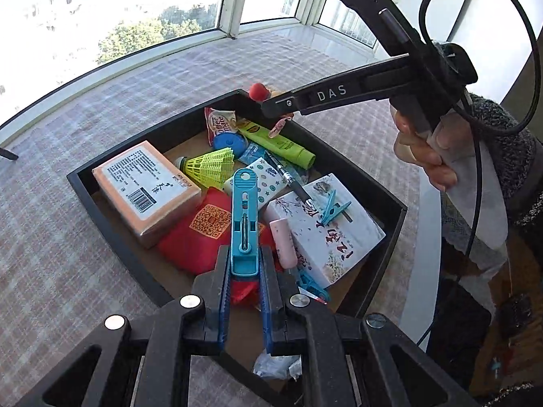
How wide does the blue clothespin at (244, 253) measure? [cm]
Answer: Approximately 1.2 centimetres.
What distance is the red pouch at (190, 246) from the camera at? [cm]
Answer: Approximately 24.1 centimetres.
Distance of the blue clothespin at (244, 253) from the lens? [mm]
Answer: Approximately 105 millimetres.
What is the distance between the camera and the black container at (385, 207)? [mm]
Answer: Approximately 339 millimetres.
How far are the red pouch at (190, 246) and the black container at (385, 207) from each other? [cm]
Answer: Approximately 29.0 centimetres.
